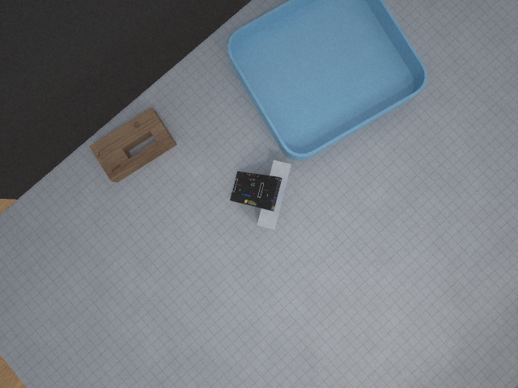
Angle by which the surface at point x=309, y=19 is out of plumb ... 90°
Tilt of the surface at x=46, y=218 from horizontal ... 0°
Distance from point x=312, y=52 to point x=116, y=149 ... 42 centimetres
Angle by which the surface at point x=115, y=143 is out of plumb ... 90°
